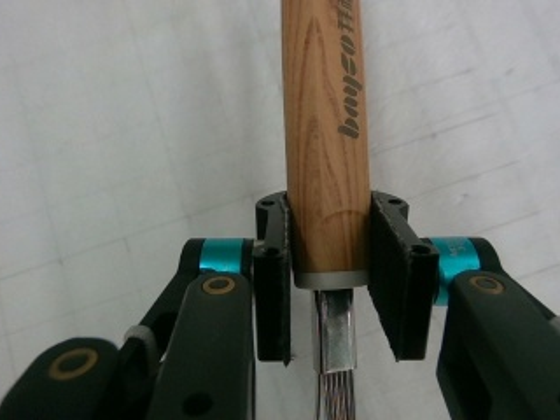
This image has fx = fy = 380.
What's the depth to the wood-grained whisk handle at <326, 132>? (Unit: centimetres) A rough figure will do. Estimated at 8 centimetres.
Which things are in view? A black gripper with teal parts, a utensil with a wood-grained handle and metal wires, and a pale, faintly lined surface are in view.
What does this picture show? A black robotic gripper is holding a utensil by its wood-grained handle above a pale surface.
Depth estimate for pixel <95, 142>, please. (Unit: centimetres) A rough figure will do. Approximately 15 centimetres.
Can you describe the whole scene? Two black gripper jaws with shiny teal parts are closed around a brown, wood-grained handle with dark lettering on it. Shiny metal extends from the handle's grey-collared end toward the bottom of the view. Behind it all is a pale surface with faint lines.
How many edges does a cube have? A cube has twelve edges.
